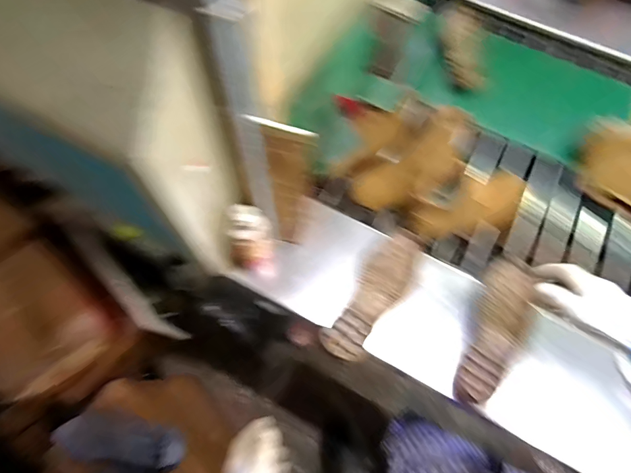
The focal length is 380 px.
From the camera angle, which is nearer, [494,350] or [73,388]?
[494,350]

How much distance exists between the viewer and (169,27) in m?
0.345

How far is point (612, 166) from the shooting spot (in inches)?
34.54

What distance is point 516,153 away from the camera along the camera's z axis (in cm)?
98.3

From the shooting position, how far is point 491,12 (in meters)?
1.099

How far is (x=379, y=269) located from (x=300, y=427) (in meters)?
0.791

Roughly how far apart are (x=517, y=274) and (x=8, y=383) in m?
1.296

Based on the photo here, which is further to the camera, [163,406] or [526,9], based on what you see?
[526,9]

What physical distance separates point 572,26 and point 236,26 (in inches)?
52.59

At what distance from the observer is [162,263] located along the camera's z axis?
2.989ft

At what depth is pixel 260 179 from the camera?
578mm

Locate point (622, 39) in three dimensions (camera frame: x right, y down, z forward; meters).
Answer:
(0.976, -0.624, 1.196)

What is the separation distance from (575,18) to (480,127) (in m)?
0.600

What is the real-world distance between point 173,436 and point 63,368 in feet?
1.305

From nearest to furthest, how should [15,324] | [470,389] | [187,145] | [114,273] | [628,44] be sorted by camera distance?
[187,145], [470,389], [114,273], [15,324], [628,44]

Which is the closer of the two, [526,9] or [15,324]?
[15,324]

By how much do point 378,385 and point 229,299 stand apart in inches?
24.07

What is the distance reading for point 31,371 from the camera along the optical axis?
3.418ft

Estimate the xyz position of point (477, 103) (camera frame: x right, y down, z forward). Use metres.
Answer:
(0.427, -0.349, 0.990)

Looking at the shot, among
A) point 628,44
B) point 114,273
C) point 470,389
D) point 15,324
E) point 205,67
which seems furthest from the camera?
point 628,44

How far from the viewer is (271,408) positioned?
1.276 meters

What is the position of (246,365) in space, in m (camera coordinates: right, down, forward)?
(-0.235, 0.439, 1.284)

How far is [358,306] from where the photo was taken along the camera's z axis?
0.727 m
